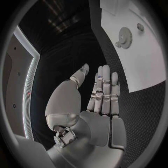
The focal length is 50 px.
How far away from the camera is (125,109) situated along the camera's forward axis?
0.167 metres

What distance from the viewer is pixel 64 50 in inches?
42.49

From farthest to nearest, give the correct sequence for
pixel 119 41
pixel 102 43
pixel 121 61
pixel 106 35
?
1. pixel 102 43
2. pixel 106 35
3. pixel 121 61
4. pixel 119 41

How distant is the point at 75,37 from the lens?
1.180 m

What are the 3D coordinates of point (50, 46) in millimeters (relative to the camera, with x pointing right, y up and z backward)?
(-1190, 1075, -1222)

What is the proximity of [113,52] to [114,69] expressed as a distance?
80 millimetres

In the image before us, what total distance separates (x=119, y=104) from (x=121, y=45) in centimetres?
23.8

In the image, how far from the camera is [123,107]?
0.188m

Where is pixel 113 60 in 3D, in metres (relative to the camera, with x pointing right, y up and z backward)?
(0.163, 0.109, -0.231)

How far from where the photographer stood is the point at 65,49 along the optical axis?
1.086m

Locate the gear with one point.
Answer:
(124, 35)

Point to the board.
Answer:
(140, 59)

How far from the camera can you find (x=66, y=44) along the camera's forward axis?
45.09 inches

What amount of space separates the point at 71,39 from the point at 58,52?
1.616ft

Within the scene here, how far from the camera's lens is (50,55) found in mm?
1095

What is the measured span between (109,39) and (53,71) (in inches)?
43.67

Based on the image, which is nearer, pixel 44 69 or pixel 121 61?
pixel 121 61

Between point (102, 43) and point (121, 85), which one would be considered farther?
point (102, 43)

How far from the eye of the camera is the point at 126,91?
0.162 meters
